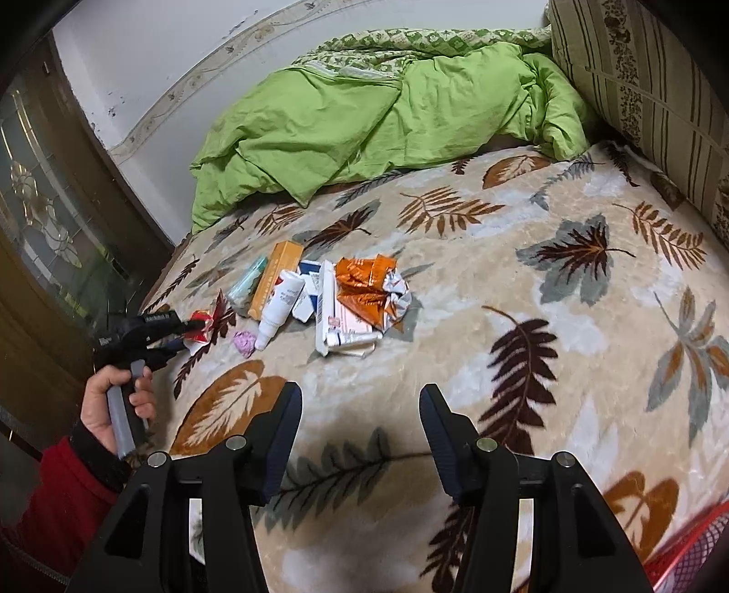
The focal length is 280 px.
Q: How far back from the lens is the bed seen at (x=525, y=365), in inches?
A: Approximately 7.4in.
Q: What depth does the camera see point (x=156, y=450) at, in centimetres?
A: Point (x=156, y=450) sits about 24.1cm away.
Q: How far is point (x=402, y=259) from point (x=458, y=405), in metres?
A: I'd say 0.193m.
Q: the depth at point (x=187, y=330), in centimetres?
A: Close to 32.7cm.
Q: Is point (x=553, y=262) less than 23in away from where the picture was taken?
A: yes
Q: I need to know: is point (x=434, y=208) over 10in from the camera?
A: yes
